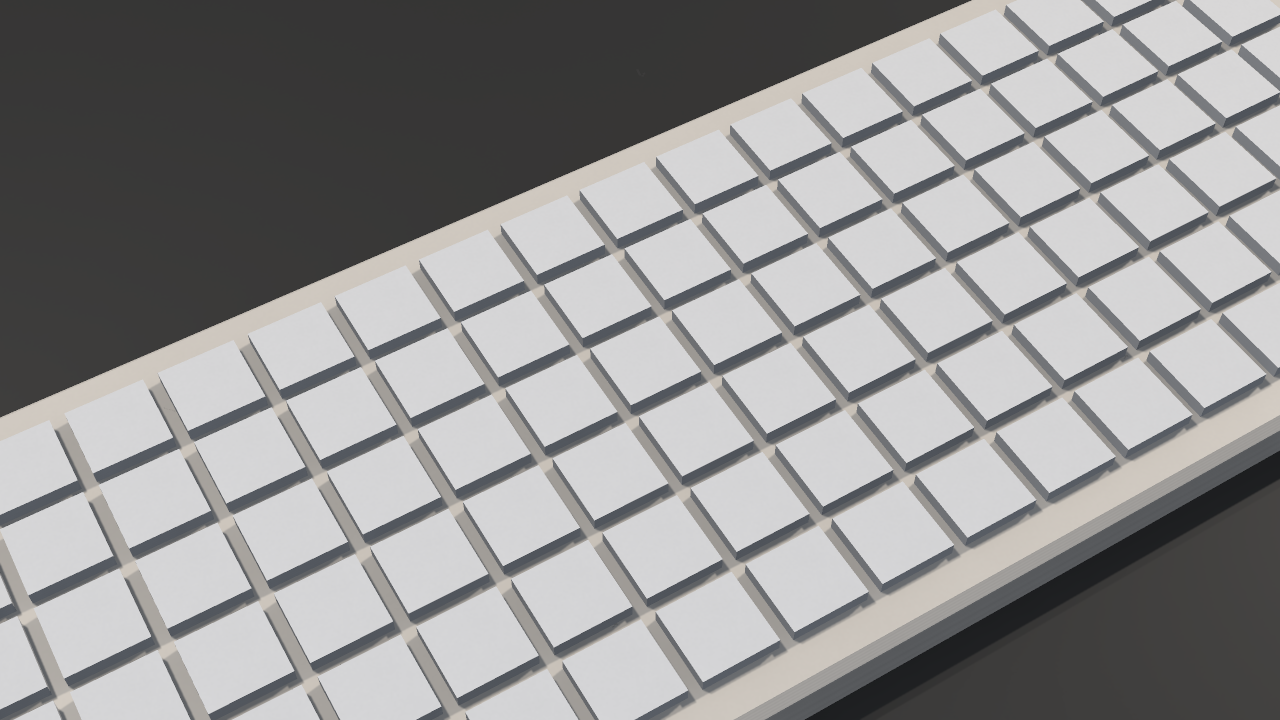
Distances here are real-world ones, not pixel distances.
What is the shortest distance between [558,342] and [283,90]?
0.11 m

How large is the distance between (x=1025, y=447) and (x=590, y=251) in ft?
0.32

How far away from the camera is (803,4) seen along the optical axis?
429 millimetres

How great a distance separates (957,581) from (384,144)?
0.558ft

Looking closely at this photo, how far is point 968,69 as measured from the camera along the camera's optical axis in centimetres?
39.3

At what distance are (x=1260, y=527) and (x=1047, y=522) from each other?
0.05 m

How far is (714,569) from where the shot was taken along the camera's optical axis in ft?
1.04

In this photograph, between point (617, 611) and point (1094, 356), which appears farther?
point (1094, 356)

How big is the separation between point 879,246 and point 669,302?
46mm

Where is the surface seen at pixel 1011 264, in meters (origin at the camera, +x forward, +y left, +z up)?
(0.356, -0.076, 0.020)

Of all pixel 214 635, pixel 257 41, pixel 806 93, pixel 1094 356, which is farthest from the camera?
pixel 257 41

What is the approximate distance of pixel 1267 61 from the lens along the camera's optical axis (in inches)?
15.44

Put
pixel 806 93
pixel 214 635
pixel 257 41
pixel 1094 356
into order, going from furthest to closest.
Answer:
pixel 257 41, pixel 806 93, pixel 1094 356, pixel 214 635

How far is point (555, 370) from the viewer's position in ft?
1.12

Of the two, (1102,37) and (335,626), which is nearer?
(335,626)

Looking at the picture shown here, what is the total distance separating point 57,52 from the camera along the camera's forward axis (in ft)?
1.37

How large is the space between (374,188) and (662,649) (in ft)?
0.46

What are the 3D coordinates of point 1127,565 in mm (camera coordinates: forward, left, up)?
(333, -94, -40)

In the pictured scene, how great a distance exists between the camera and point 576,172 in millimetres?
376

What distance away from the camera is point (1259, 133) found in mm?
379

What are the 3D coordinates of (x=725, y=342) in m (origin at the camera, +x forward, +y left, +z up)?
(0.344, -0.017, 0.003)

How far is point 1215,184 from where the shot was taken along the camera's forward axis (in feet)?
1.21

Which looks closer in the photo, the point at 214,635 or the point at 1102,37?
the point at 214,635
